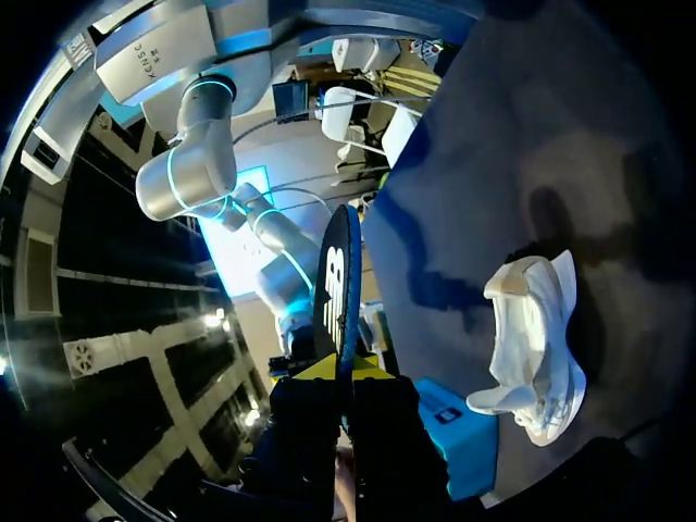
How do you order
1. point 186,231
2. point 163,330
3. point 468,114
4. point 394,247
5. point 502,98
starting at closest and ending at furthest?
1. point 502,98
2. point 468,114
3. point 394,247
4. point 163,330
5. point 186,231

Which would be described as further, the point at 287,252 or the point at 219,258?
the point at 219,258

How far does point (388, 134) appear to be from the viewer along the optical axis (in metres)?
1.184

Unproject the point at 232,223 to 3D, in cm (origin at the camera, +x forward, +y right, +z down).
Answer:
(61.3, -33.7, -12.7)

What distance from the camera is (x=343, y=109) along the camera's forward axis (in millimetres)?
1023

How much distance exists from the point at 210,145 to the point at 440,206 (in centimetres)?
43.8

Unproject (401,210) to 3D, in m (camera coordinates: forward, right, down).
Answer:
(0.611, 0.153, -0.155)

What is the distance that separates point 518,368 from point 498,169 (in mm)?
277

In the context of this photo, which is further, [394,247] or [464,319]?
[394,247]

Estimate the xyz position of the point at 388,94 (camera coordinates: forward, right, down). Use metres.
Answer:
(1.681, 0.396, -1.607)

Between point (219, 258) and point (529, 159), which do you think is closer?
point (529, 159)

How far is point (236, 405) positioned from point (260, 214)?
6.091m

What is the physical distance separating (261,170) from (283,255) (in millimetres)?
1399

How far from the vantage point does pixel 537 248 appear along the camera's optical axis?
0.742 feet

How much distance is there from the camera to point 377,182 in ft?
7.459

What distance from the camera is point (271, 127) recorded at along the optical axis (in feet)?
7.150

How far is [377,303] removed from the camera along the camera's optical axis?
184.9 centimetres

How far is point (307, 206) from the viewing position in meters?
2.159

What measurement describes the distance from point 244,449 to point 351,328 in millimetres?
6599

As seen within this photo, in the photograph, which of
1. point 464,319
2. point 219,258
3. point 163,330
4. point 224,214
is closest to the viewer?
point 464,319

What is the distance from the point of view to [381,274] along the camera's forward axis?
939mm

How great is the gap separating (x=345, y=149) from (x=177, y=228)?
15.396ft

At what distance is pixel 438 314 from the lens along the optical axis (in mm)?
543
